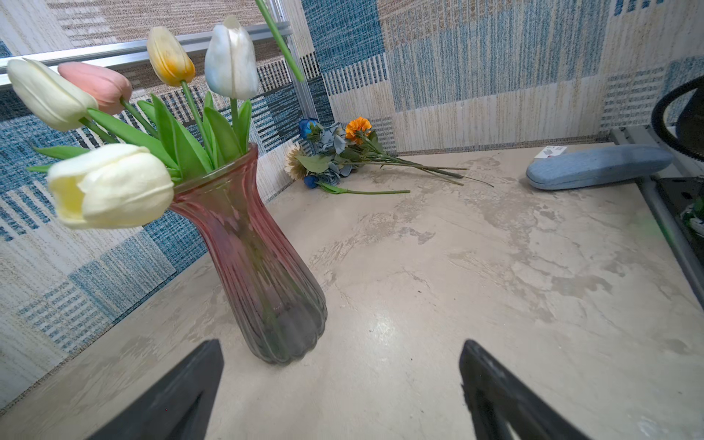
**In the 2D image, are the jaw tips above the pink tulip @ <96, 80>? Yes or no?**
No

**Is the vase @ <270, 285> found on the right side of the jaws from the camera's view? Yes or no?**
No

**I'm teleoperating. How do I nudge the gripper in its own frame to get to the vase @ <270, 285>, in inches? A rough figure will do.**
3 left, then 3 down, then 5 forward

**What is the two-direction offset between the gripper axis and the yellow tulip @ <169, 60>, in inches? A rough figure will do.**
6 left, then 4 up

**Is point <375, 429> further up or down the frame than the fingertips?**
Down

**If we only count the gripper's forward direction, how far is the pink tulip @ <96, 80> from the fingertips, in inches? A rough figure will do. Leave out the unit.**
6

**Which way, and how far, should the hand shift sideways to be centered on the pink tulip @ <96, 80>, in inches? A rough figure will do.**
7 left

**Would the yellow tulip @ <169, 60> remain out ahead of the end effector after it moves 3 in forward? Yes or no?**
Yes

